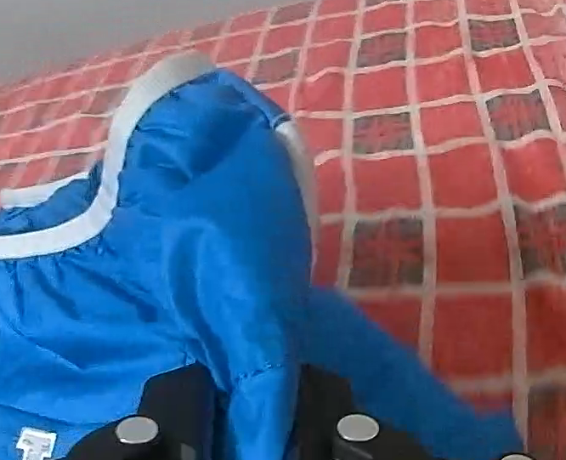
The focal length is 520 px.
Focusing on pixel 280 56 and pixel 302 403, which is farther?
pixel 280 56

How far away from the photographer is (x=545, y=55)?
0.33 meters

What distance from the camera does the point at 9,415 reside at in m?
0.16

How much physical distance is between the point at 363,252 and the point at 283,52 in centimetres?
23.2

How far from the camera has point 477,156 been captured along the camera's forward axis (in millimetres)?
294

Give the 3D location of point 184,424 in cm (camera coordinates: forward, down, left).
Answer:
(8.2, 3.3, 1.6)

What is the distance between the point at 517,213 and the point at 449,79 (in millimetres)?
127

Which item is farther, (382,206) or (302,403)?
(382,206)

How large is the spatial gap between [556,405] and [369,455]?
0.555ft

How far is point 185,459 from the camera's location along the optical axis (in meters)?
0.08

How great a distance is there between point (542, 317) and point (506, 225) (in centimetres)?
5.7

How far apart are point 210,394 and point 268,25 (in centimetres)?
45.2

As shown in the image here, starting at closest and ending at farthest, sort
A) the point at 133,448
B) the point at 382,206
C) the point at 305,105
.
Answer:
the point at 133,448 < the point at 382,206 < the point at 305,105

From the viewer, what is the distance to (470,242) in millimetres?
261

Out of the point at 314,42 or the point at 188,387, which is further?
the point at 314,42

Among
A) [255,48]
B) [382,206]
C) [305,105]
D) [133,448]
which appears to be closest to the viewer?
[133,448]

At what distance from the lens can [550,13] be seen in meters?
0.35

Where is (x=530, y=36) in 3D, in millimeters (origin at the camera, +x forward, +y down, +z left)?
(344, -142, -190)

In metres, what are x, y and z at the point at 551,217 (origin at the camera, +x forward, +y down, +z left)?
(0.252, -0.005, -0.143)

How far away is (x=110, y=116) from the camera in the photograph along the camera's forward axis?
467 mm

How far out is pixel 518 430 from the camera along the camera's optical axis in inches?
7.63

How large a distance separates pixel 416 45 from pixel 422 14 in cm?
4.9

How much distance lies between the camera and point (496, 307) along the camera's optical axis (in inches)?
9.25
